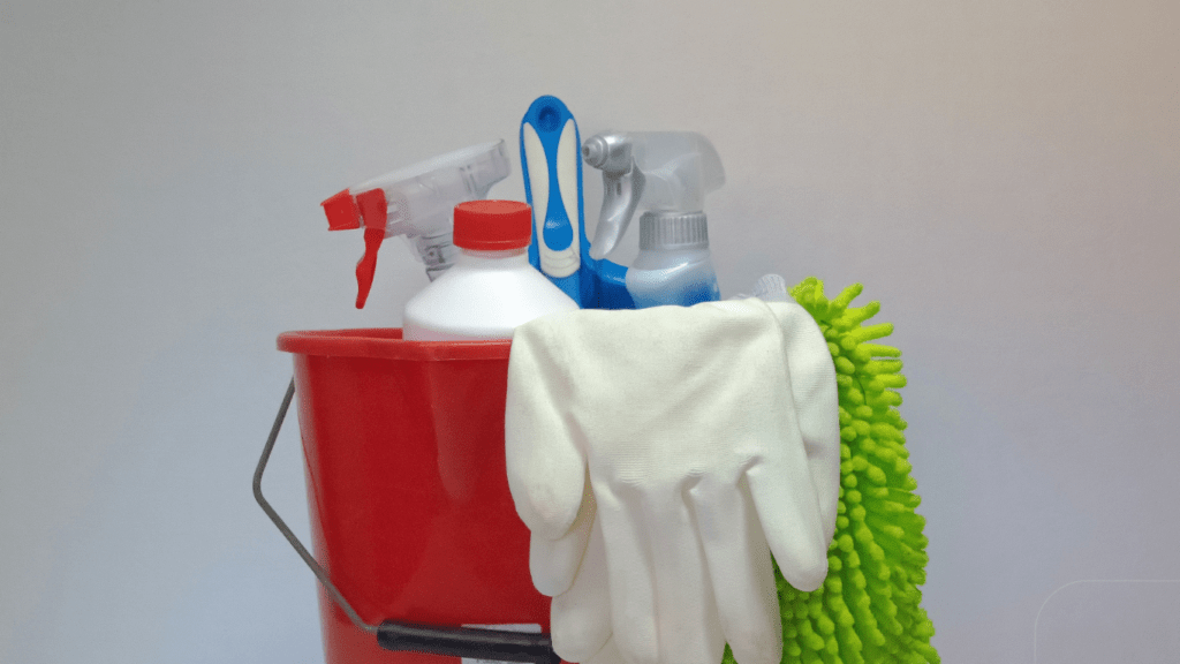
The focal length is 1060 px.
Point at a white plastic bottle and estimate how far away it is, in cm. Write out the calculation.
Pixel: (485, 280)
Endpoints: (435, 340), (531, 210)
Apparent span = √((531 - 435)² + (340 - 210)²) = 162 px
Actual span ≈ 7.8 cm
Depth = focal length × actual span / apparent span = 1060 × 7.8 / 162 = 51.0 cm
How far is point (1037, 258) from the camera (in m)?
0.739
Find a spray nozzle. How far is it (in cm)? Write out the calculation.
Pixel: (418, 206)
Endpoints: (328, 228), (505, 155)
Apparent span = √((505 - 328)² + (228 - 155)²) = 191 px
Actual span ≈ 10.9 cm
Depth = focal length × actual span / apparent span = 1060 × 10.9 / 191 = 60.5 cm
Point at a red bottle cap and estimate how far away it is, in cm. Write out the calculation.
Pixel: (492, 225)
Endpoints: (454, 226), (531, 224)
Apparent span = √((531 - 454)² + (226 - 224)²) = 77 px
Actual span ≈ 3.7 cm
Depth = focal length × actual span / apparent span = 1060 × 3.7 / 77 = 50.9 cm
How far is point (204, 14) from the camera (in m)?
0.736
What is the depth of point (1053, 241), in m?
0.738
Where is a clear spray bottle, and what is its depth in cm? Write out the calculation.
Pixel: (665, 211)
Endpoints: (641, 131), (679, 303)
Apparent span = √((679 - 641)² + (303 - 131)²) = 176 px
Actual span ≈ 10.3 cm
Depth = focal length × actual span / apparent span = 1060 × 10.3 / 176 = 62.0 cm
